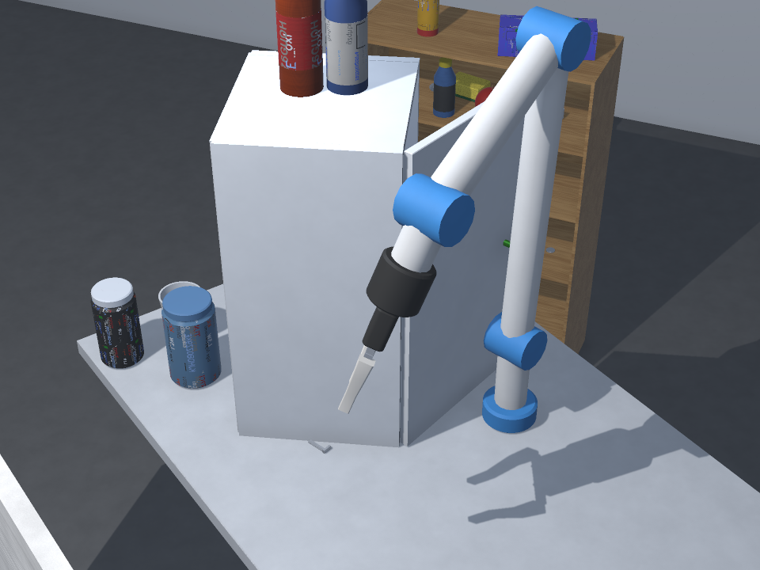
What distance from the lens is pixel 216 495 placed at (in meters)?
1.718

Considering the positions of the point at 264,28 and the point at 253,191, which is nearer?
the point at 253,191

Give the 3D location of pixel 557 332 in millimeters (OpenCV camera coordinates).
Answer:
(452, 120, 3029)

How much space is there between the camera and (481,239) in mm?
1725

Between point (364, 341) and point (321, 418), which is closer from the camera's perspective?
point (364, 341)

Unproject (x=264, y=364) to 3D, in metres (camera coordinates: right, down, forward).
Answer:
(-0.167, 0.115, 1.726)

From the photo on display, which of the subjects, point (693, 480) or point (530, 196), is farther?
point (693, 480)

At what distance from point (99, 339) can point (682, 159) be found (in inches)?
105.87

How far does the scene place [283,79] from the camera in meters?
1.615

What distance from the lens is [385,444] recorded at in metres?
1.795

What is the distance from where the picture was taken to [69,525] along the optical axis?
9.035 feet

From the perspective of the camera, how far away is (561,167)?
298.8cm

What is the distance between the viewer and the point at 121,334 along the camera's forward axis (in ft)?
6.226

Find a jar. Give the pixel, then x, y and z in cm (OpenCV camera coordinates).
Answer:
(117,323), at (-41.5, 6.1, 188.3)

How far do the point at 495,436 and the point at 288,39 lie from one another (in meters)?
0.674

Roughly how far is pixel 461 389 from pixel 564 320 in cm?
115.5

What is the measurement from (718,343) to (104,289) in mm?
1965

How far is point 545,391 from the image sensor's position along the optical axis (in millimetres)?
1898
